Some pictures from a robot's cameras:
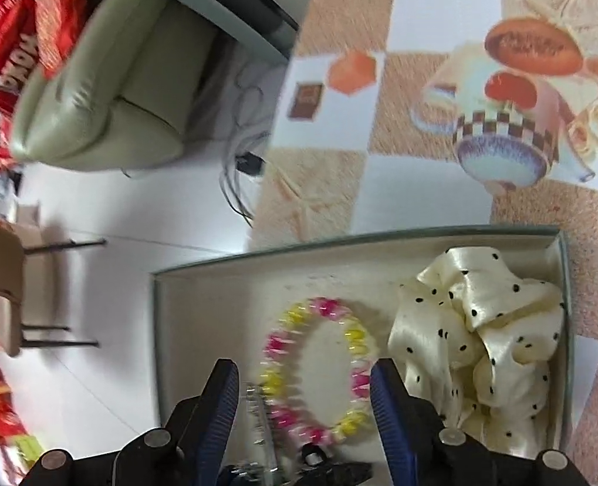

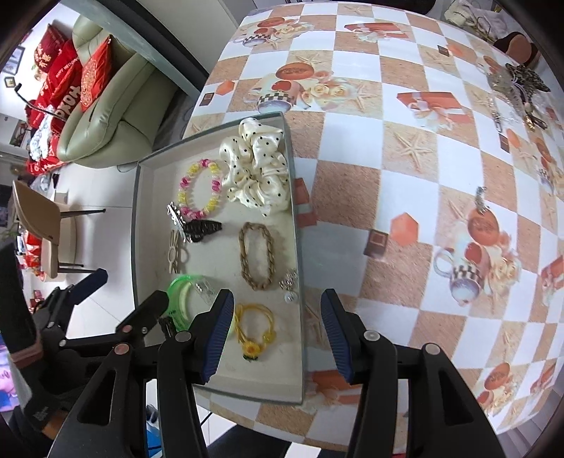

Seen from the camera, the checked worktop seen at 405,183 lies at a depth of 18.5 cm.
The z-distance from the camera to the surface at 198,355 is 6.9 cm.
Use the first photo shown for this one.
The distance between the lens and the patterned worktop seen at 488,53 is 15.1 cm.
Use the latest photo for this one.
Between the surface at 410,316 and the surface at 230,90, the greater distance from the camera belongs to the surface at 230,90.
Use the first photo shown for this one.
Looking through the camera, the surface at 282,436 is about 17.7 cm away.
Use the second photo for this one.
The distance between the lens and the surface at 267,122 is 20.0 cm.
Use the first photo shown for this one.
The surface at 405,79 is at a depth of 17.5 cm.
